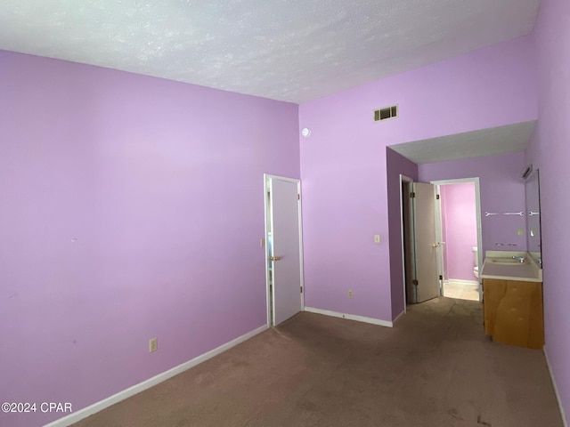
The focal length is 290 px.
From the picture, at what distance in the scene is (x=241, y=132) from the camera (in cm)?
338

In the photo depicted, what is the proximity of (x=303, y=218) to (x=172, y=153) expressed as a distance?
215 cm

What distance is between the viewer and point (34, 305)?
192 cm

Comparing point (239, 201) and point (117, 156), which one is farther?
point (239, 201)

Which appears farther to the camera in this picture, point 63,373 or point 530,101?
point 530,101

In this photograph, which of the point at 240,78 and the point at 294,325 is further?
the point at 294,325

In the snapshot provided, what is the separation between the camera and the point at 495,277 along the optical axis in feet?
9.99

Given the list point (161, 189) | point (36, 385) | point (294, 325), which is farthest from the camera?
point (294, 325)

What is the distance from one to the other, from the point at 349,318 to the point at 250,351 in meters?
1.50

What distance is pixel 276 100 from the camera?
3.89m

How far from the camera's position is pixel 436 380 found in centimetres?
241

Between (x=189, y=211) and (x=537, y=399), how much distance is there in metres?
3.19

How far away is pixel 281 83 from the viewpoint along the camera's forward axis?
10.8 feet

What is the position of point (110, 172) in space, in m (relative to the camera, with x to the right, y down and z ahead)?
(-1.39, -0.33, 2.30)

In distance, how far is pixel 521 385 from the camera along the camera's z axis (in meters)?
2.30

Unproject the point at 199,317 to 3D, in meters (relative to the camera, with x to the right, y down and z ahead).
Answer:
(-0.84, 1.03, 2.86)

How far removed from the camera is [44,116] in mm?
2002

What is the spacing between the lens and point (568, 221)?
161 cm

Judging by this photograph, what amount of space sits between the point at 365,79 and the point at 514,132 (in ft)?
5.61

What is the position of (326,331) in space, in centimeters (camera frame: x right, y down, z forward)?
(50, 144, 352)

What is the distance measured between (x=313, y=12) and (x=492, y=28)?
170cm

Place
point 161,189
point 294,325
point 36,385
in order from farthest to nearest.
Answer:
1. point 294,325
2. point 161,189
3. point 36,385

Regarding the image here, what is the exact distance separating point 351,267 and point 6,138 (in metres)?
3.58
